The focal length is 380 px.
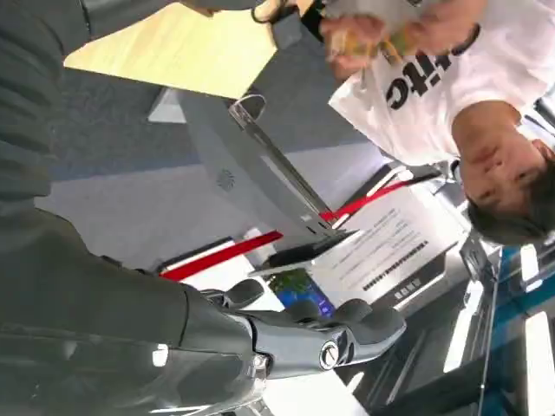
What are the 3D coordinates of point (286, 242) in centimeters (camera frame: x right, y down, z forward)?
(4.0, 14.2, 156.1)

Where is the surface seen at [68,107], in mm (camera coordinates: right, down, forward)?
(-787, -380, 1476)

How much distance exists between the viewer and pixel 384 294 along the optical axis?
8.271 meters

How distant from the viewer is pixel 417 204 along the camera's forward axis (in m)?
7.669

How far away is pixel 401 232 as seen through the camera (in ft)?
25.812

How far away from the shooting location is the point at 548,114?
200.2 cm

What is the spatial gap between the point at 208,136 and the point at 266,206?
1.355 feet

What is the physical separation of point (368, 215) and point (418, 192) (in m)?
1.153

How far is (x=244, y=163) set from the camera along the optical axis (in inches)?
63.92

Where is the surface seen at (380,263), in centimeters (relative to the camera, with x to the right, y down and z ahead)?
(228.4, 122.3, 817.6)

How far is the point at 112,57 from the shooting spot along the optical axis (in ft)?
1.593

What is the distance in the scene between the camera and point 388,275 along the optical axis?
8.156m

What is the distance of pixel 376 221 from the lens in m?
7.998

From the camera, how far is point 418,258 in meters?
7.847
